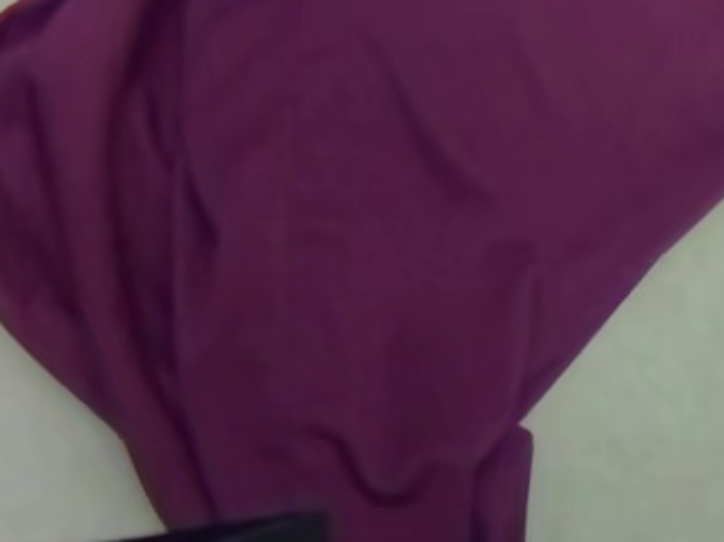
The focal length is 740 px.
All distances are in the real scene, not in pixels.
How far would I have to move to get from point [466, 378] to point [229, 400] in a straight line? 9.9 centimeters
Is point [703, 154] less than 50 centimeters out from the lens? Yes
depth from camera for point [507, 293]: 31.2 centimeters
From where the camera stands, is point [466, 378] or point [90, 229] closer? Point [90, 229]
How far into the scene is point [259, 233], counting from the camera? 28.2 centimeters
